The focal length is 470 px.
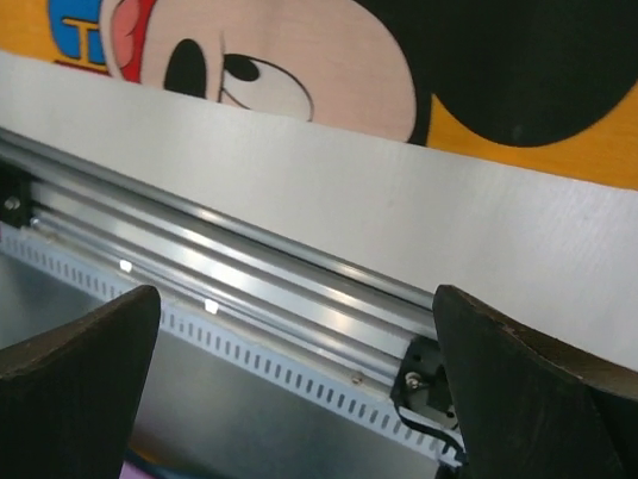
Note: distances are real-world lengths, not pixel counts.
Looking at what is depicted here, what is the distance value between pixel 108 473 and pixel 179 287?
1.146 feet

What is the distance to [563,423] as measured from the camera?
0.08m

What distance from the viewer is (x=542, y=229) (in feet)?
1.01

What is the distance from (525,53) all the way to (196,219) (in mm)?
286

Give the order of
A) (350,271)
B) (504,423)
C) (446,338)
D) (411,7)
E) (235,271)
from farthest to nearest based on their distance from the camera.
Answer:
(235,271)
(350,271)
(411,7)
(446,338)
(504,423)

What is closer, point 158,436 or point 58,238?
point 58,238

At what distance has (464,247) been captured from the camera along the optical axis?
332mm

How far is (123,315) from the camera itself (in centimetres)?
11.8

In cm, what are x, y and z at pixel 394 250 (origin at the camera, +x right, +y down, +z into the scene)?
(5.7, 0.8, 35.4)

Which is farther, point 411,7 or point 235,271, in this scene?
point 235,271

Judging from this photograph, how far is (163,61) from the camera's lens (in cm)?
35.7

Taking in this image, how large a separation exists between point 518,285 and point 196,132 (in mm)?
270

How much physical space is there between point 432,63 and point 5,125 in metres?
0.42

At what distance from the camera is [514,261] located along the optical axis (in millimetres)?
323

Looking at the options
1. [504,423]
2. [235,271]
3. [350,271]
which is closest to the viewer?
[504,423]

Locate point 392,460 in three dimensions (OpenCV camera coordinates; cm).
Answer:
(6.8, 20.7, 44.1)

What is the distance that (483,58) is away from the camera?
27.6 centimetres

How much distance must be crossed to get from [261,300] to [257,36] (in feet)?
0.74

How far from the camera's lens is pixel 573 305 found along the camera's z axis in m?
0.32

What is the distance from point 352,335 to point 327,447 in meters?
0.14

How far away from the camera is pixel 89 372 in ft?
0.33

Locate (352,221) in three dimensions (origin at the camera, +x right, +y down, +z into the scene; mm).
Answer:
(26, -14, 356)

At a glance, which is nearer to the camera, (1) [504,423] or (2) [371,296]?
(1) [504,423]
